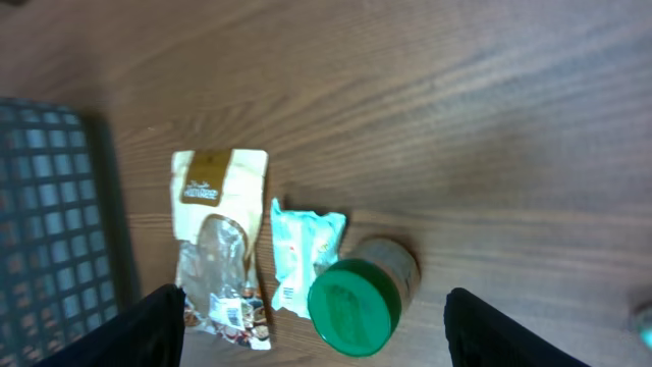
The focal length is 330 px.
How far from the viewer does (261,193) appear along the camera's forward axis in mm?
349

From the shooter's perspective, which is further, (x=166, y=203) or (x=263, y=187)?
(x=166, y=203)

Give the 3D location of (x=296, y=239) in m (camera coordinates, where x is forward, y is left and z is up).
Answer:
(0.317, 0.025, -0.055)

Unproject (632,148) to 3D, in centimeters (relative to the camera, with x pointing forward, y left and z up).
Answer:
(21.0, -19.9, 2.2)

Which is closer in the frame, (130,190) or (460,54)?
(460,54)

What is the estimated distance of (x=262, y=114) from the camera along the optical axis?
0.352 m

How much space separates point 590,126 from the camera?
0.219 metres

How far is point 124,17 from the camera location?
449mm

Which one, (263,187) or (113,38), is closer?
(263,187)

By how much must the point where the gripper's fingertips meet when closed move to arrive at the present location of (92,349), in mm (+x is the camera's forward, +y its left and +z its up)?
(-34, 43, 4)

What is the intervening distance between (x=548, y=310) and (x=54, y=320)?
0.524m

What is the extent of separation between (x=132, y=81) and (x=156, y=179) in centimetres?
14.2

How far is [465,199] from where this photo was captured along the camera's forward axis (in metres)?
0.264

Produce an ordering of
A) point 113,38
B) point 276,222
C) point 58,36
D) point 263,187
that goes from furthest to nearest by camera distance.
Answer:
point 58,36
point 113,38
point 263,187
point 276,222

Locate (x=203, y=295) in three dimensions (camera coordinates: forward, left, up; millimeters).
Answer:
(389, 142, -133)

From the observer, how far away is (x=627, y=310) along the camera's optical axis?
0.731 ft

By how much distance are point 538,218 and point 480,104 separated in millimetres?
95

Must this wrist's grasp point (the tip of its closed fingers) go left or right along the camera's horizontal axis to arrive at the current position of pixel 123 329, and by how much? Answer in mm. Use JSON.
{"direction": "left", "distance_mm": 41}

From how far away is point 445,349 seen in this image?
11.36 inches

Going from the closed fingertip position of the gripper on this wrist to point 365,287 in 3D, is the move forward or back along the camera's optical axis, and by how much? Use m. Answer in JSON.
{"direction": "forward", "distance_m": 0.131}

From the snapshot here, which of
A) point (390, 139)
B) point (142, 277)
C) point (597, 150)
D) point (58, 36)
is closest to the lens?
point (597, 150)

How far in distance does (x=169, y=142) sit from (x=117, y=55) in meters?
0.161

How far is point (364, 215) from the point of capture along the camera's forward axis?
30.9 centimetres

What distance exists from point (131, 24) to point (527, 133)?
1.606ft

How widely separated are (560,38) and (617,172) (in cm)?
9.7

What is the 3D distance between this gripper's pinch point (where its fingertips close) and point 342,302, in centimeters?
14.8

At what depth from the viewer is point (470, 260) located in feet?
0.881
